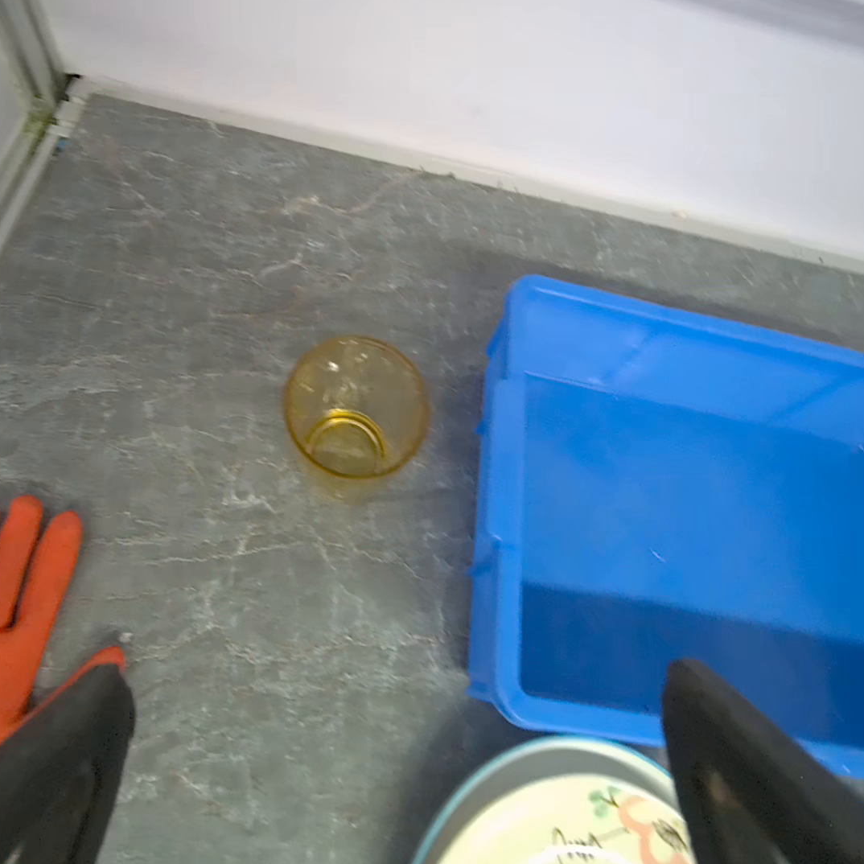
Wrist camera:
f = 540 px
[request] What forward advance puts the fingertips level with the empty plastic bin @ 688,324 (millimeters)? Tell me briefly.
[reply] Estimated 274 mm.
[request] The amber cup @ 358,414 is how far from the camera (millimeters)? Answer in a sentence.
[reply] I'd say 396 mm.
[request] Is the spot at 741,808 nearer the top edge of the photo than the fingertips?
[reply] No.
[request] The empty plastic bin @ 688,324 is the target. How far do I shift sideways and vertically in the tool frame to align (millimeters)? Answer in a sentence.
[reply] Move 204 mm to the right and 39 mm down.
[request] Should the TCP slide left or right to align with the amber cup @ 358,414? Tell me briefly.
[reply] My answer: left.
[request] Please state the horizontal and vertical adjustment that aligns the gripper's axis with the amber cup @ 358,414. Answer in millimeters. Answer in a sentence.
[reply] The sideways and vertical offset from the gripper's axis to the amber cup @ 358,414 is 15 mm to the left and 106 mm down.
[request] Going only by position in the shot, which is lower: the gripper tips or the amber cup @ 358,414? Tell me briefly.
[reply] The gripper tips are lower in the shot.
